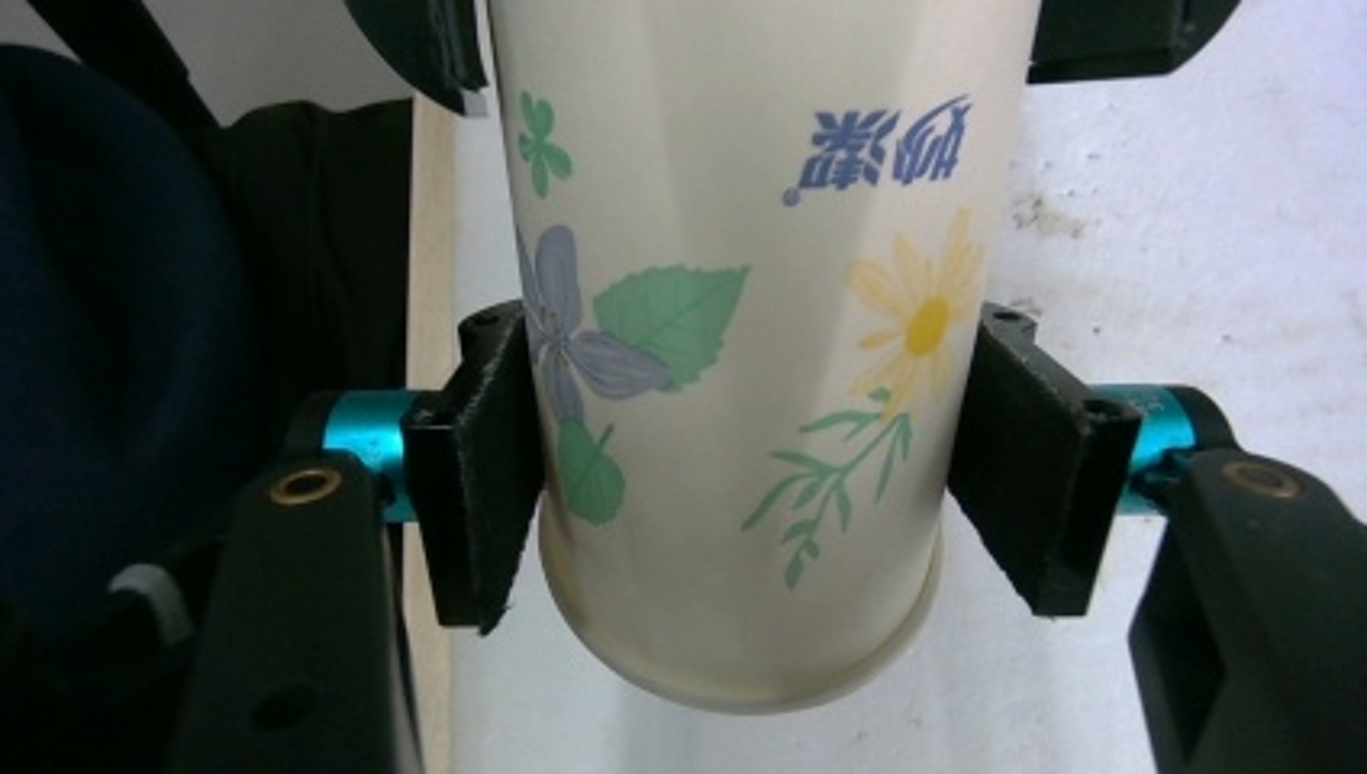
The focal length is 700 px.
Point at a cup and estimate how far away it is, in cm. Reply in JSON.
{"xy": [749, 353], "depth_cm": 7.2}
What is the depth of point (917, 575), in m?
0.097
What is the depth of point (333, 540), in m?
0.061
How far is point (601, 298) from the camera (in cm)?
7.2
